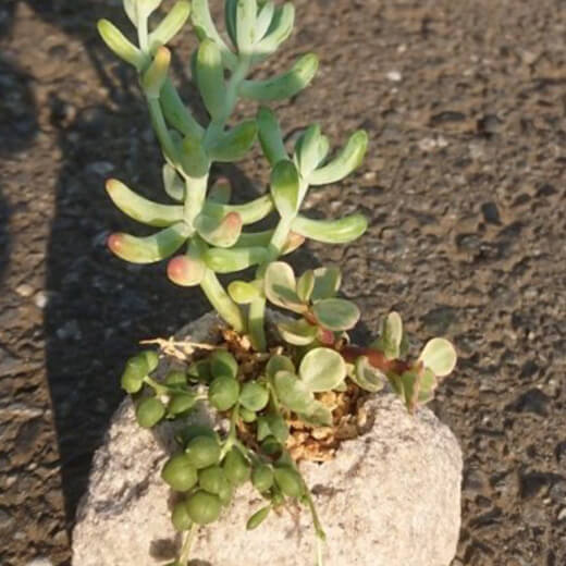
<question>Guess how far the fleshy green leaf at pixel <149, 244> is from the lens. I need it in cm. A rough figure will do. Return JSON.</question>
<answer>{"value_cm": 41}</answer>
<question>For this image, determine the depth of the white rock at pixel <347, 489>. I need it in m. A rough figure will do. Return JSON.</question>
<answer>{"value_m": 0.42}</answer>
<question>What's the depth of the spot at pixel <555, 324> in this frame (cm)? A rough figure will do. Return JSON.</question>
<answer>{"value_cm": 55}</answer>
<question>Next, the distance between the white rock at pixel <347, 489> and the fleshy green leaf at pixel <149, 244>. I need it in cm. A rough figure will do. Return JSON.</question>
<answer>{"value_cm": 8}</answer>
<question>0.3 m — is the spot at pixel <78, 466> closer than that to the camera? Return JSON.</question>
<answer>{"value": false}</answer>
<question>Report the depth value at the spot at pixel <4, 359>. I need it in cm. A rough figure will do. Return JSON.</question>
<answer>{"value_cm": 52}</answer>
